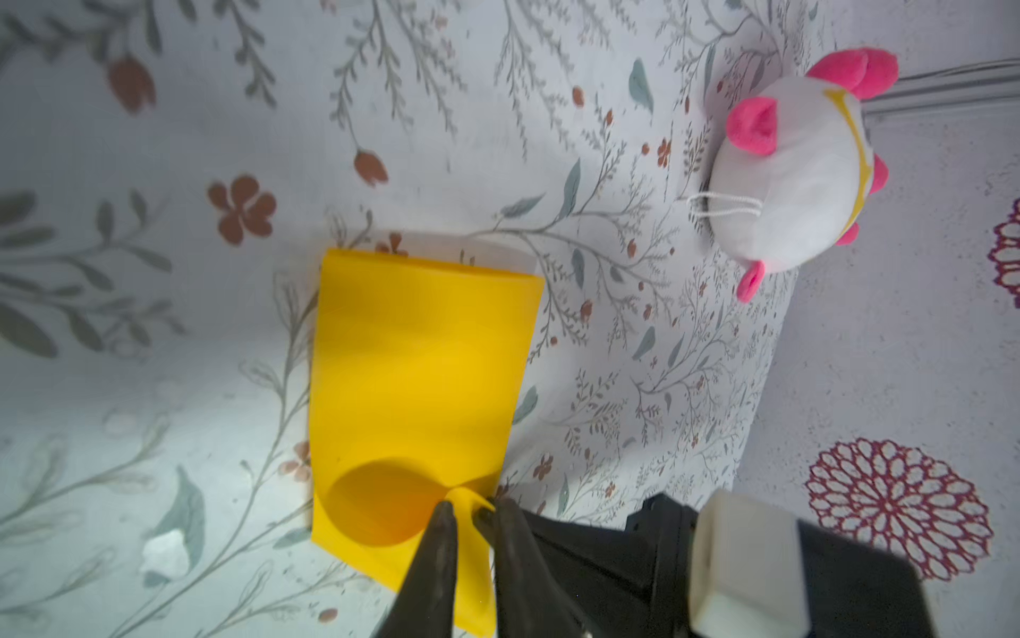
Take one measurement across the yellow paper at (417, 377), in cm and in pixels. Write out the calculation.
Real size ≈ 12.4 cm
Edges: (388, 586), (434, 262)
Apparent size = √((434 - 388)² + (586 - 262)²) = 327 px
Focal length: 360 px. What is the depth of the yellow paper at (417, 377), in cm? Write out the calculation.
Depth = focal length · real size / apparent size = 360 · 12.4 / 327 = 13.7 cm
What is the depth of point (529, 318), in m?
0.16
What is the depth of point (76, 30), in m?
0.07
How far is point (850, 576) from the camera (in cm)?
9.0
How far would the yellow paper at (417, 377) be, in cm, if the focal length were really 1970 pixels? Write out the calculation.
Depth = focal length · real size / apparent size = 1970 · 12.4 / 327 = 74.7 cm
